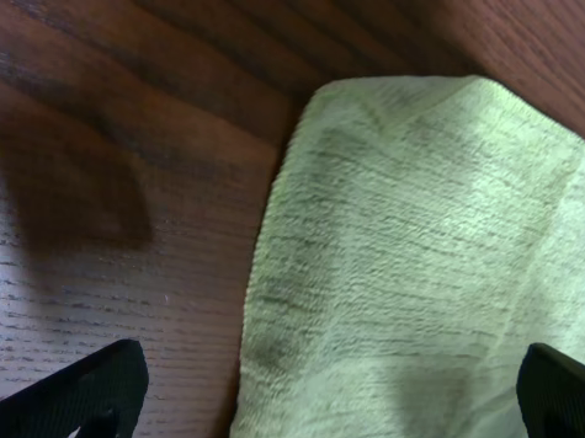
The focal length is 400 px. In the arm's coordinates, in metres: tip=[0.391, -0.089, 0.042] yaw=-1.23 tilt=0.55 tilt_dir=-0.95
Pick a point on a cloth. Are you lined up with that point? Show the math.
Cloth: at (463, 241)
Where the gripper would land: (248, 279)
Gap right in the picture ≈ 0.096 m
Gap up in the picture ≈ 0.000 m
Picture right, in the arm's axes = (cos(yaw), sin(yaw)) = (cos(-1.23), sin(-1.23)) = (0.334, -0.942)
Picture up, in the arm's axes = (-sin(yaw), cos(yaw)) = (0.942, 0.334)
Move = gap right × picture right + gap up × picture up = 0.096 × (0.334, -0.942) + 0.000 × (0.942, 0.334) = (0.032, -0.090) m
Goal = tip + move = (0.391, -0.089) + (0.032, -0.090) = (0.423, -0.179) m
Distance to move = √(0.032² + (-0.090)²) = 0.096 m
Lined up (within 0.02 m)? 0.096 ≥ 0.02, so no
